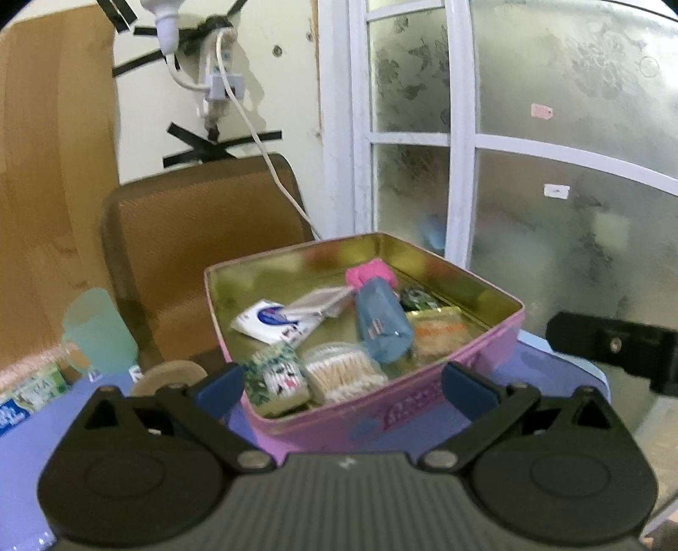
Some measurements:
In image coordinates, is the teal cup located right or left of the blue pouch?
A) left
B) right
A
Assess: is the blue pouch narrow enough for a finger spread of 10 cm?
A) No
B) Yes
B
